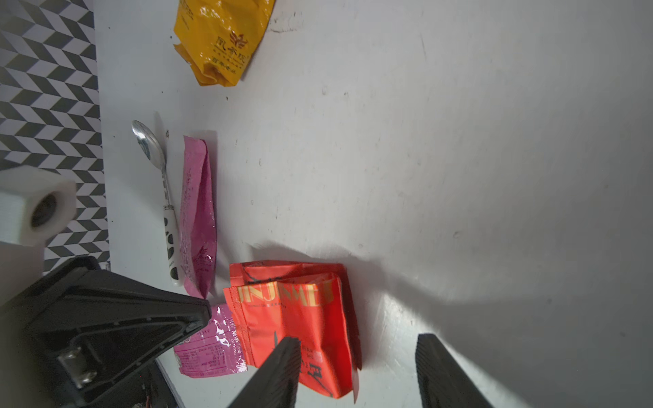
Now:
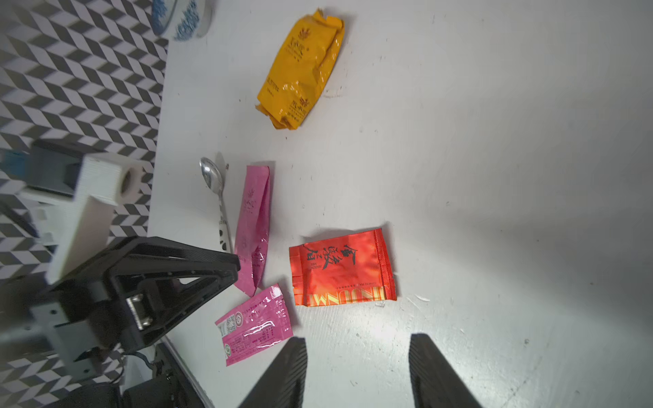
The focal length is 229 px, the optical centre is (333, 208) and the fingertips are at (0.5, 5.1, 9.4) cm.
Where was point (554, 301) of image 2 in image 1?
out of view
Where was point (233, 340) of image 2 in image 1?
[183, 355]
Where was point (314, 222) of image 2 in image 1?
[266, 226]
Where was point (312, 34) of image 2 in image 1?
out of view
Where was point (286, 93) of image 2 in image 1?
[205, 23]
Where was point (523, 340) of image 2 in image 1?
out of view
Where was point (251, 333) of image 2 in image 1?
[201, 353]
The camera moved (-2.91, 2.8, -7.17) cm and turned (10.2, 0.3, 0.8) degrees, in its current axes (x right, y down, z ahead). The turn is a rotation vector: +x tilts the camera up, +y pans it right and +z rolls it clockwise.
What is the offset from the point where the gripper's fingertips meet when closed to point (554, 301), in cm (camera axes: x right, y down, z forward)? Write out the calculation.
Same point in image 1: out of view, so can't triangulate
Depth by eye ≈ 12.3 cm
Right of the camera ≈ 11.9 cm
Down from the camera ≈ 4.7 cm
From the fingertips = (right, down, depth) - fingertips = (11.9, 4.7, 12.3) - (0.5, 5.1, 9.4) = (11.4, -0.4, 2.9) cm
Between the fingers? no
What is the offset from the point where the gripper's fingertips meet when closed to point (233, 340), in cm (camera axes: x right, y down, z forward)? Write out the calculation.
Same point in image 1: (183, 355)
Lens distortion: small
Corrected for the turn = (183, 355) rotated by (-10.2, -0.3, -0.8) degrees = (161, 424)
Disparity in y = 424 - 340 = 84 px
Pixels from centre = 424 - 208 = 216 px
Depth = (focal length · move down - pixels from centre · move ahead) / disparity = (229 · 2.8 - 216 · (-7.17)) / 84 = (641.2 - (-1548.72)) / 84 = 2189.92 / 84 = 26.1 cm
Right of the camera ≈ -11.4 cm
Down from the camera ≈ 14.0 cm
From the fingertips = (right, down, depth) - fingertips = (-11.4, 14.0, 26.1) - (0.5, 5.1, 9.4) = (-11.9, 8.9, 16.7) cm
Between the fingers? no
